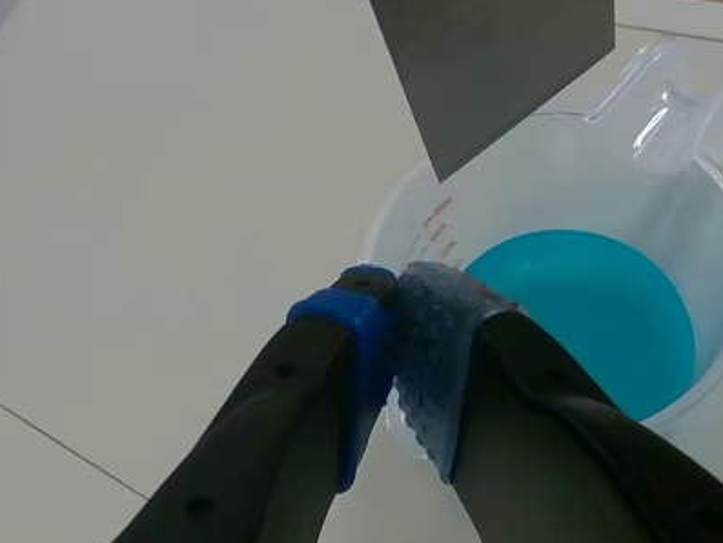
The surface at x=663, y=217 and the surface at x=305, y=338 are 15.2 centimeters apart.
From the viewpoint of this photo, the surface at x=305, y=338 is 10.2 centimeters away.
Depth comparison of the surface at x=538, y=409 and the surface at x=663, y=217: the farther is the surface at x=663, y=217.
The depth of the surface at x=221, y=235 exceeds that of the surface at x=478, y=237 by 8.1 centimeters.
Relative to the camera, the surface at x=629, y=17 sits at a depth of 30.5 centimeters.
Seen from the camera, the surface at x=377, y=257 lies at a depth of 20.6 centimeters.
